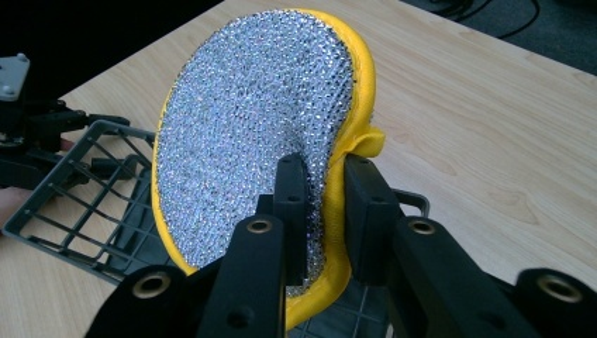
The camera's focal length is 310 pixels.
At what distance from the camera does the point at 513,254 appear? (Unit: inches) Approx. 8.8 inches
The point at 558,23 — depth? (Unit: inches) Approx. 48.2 inches
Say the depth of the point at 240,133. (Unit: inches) Approx. 4.6 inches
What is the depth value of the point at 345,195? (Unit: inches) Approx. 3.6 inches
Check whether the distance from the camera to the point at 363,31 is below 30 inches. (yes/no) Yes
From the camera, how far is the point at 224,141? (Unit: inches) Approx. 4.8 inches
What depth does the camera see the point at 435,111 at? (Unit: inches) Approx. 11.9 inches
